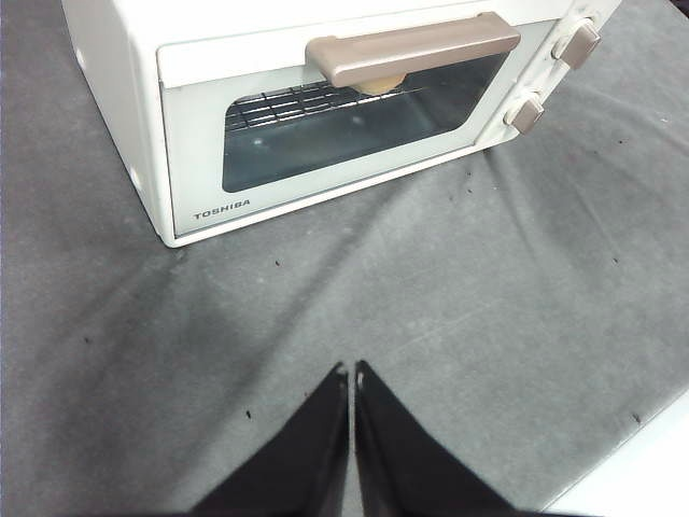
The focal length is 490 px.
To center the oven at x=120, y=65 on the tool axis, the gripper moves 12 cm to the left and 8 cm up.
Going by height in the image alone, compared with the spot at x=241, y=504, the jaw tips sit higher.
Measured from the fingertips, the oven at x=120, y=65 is 22 cm away.
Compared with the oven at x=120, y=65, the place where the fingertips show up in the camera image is lower.
